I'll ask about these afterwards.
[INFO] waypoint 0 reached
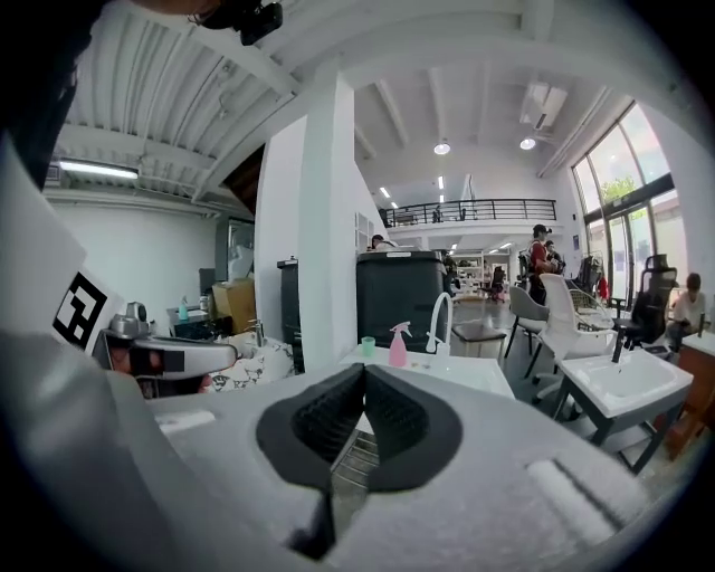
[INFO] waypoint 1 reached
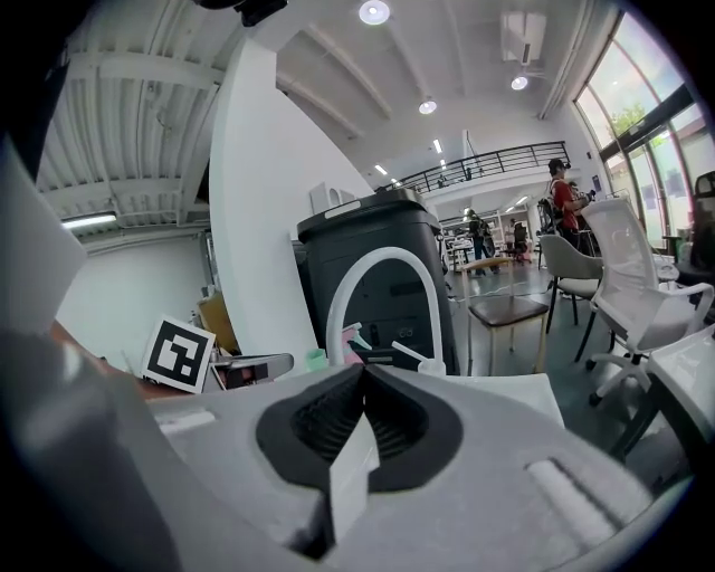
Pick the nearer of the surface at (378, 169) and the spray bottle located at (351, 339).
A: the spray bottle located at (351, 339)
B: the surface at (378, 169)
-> A: the spray bottle located at (351, 339)
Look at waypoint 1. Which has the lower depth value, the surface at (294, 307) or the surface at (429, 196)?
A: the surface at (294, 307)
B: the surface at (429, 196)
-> A: the surface at (294, 307)
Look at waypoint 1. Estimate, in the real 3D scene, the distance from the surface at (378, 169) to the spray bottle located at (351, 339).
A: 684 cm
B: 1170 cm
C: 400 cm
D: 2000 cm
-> A: 684 cm
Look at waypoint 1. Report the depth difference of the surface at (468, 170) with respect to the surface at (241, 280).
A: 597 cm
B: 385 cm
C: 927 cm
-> B: 385 cm
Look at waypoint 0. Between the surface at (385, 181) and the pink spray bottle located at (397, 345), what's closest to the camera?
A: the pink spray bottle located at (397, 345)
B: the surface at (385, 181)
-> A: the pink spray bottle located at (397, 345)
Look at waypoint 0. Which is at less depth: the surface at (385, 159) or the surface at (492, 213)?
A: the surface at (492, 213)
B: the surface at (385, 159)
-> A: the surface at (492, 213)
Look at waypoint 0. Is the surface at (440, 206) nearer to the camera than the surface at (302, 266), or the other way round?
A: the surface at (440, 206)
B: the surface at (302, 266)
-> B: the surface at (302, 266)
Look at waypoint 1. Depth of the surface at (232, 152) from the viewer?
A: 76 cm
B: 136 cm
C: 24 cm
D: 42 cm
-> D: 42 cm
